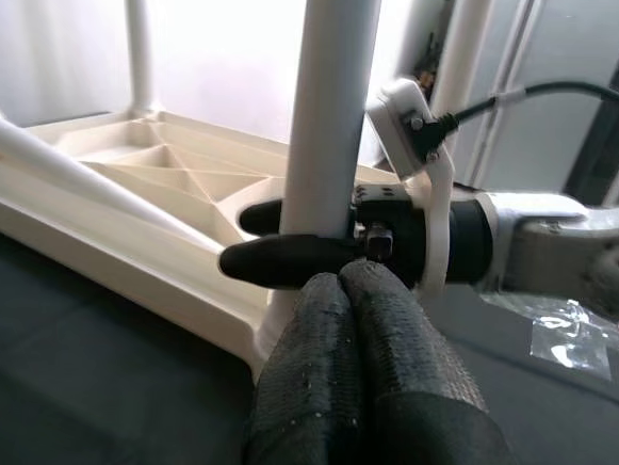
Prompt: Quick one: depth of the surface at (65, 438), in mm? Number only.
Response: 239

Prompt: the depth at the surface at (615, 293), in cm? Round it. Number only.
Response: 21

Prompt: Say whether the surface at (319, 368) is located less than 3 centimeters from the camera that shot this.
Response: Nope.

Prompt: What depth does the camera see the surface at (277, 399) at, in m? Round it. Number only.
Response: 0.06

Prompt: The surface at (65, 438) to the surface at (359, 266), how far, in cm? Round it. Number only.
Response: 23

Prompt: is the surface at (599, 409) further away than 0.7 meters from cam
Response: Nope.

